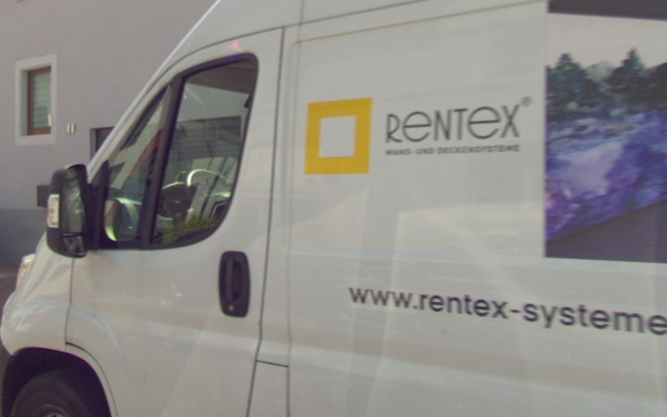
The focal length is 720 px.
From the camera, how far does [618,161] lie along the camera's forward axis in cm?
191

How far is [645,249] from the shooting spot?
1871 mm

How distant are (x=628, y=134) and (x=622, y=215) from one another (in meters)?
0.19

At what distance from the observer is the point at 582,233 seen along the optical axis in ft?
6.34

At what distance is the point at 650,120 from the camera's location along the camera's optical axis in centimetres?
187

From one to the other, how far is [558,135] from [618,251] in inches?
12.5

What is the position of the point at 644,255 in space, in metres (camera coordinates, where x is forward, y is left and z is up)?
(1.86, -0.70, -0.10)

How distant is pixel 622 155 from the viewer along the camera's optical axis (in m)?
1.91

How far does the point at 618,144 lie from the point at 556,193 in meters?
0.18

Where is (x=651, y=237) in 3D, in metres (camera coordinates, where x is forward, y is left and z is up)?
(1.86, -0.72, -0.06)

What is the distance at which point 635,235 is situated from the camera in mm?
1876

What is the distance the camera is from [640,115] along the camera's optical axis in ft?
6.22

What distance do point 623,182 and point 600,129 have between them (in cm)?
14

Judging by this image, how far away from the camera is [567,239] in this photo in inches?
76.8

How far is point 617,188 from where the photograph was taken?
1906mm

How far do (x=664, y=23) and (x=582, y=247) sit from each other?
1.82 feet

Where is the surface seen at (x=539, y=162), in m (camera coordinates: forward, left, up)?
(2.00, -0.51, 0.12)
